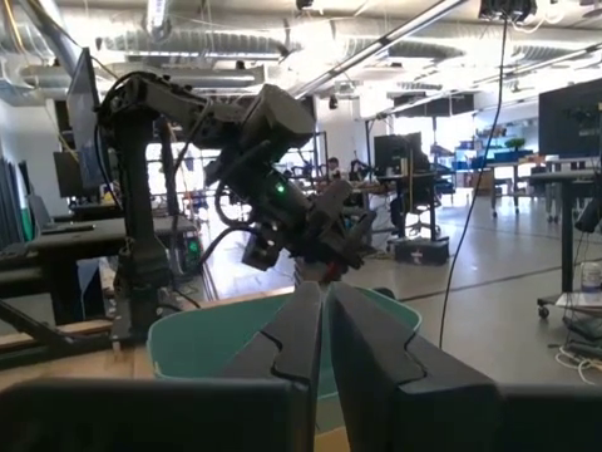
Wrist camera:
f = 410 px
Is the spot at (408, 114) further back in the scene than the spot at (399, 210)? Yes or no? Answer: yes
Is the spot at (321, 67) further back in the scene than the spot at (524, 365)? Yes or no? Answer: yes
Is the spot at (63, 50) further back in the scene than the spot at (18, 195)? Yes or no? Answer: no
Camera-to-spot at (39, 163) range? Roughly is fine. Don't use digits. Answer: sixteen feet
